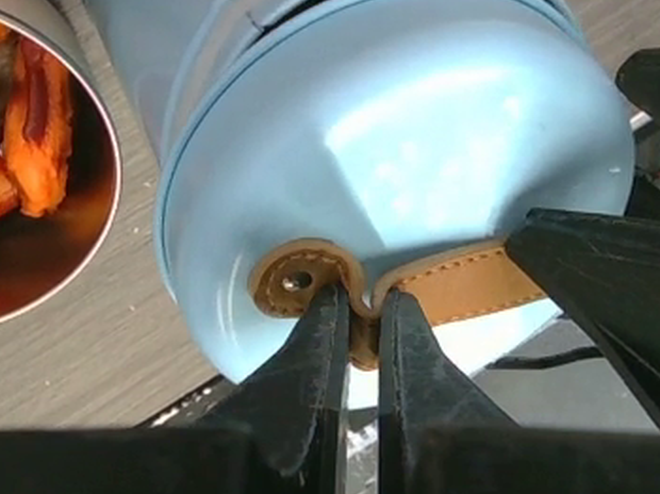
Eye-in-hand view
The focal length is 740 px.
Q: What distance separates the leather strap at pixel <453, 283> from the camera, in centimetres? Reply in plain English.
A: The distance from the camera to the leather strap at pixel <453, 283> comes out to 15.2 cm.
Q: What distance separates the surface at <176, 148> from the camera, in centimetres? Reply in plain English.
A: The distance from the camera to the surface at <176, 148> comes out to 14.6 cm.
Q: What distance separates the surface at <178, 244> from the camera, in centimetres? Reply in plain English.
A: The distance from the camera to the surface at <178, 244> comes out to 14.8 cm.
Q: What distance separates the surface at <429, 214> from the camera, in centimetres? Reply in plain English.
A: The distance from the camera to the surface at <429, 214> comes out to 14.3 cm.
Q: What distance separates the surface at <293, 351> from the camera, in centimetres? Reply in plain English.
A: The distance from the camera to the surface at <293, 351> comes out to 10.8 cm.
